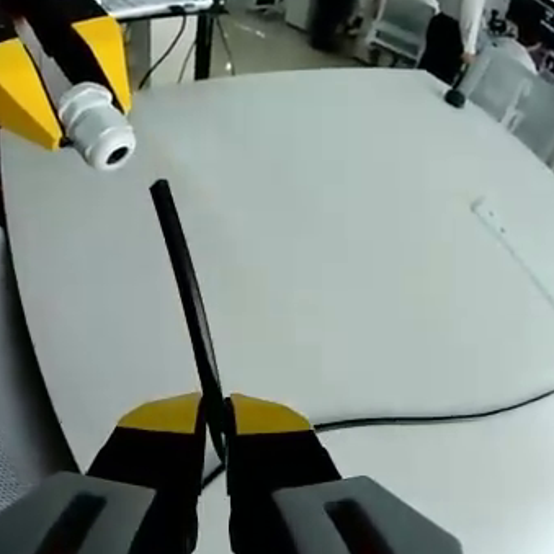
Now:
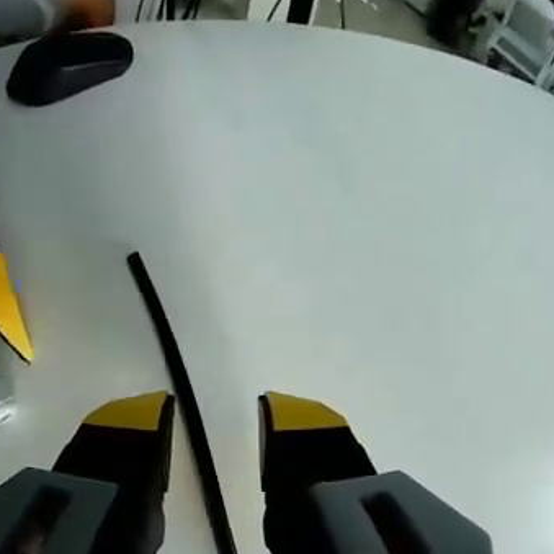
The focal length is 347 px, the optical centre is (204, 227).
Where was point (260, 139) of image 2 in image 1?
[203, 142]
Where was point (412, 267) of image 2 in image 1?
[292, 178]
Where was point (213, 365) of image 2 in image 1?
[215, 223]
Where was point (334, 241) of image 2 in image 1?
[250, 174]
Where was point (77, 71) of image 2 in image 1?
hidden
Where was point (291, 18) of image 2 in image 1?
[197, 77]
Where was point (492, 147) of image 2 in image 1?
[340, 118]
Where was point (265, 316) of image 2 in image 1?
[229, 204]
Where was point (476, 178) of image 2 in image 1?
[327, 136]
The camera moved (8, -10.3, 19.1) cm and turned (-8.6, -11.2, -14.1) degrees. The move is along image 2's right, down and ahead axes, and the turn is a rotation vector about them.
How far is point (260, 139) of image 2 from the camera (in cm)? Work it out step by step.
In image 1: (203, 142)
Lens distortion: small
Corrected for the turn = (203, 142) rotated by (8.6, 11.2, 14.1) degrees = (302, 93)
Parallax in y = 93 − 139 = -46 px
Pixels from centre = 93 − 227 = -134 px
Depth = (focal length × move down − pixels from centre × move ahead) ÷ parallax = (347 × (-10.3) − (-134) × 19.1) ÷ (-46) = (-3574.1 − (-2559.4)) ÷ (-46) = -1014.7 ÷ (-46) = 22.1 cm
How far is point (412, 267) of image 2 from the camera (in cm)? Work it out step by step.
In image 1: (292, 178)
Lens distortion: too large to triangulate
Depth by eye ≈ 17.4 cm
